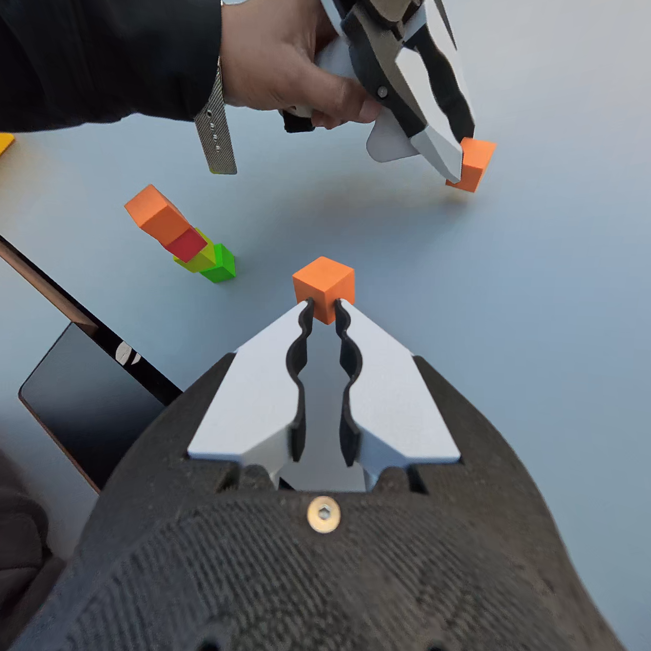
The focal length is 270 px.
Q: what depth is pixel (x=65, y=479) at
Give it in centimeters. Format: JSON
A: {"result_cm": 26}
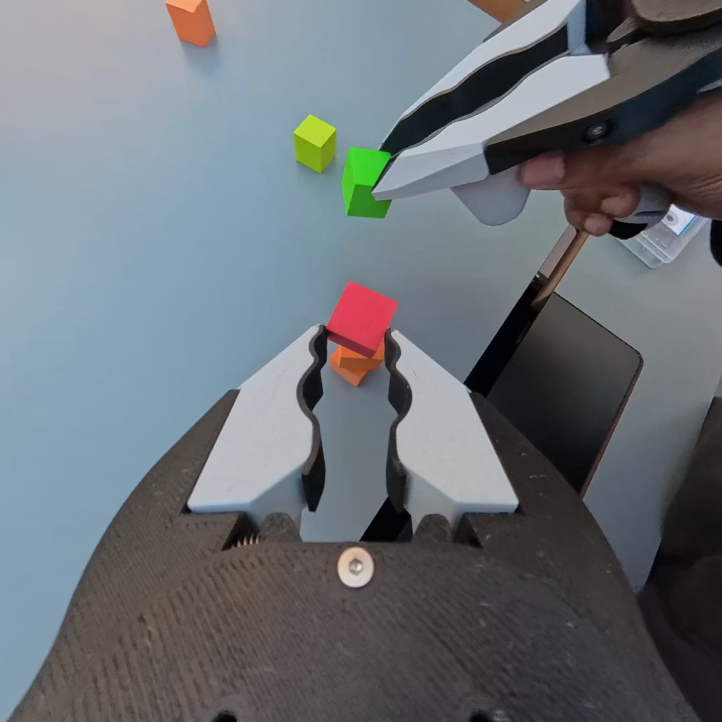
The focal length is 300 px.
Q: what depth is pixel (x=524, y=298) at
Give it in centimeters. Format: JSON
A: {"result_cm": 27}
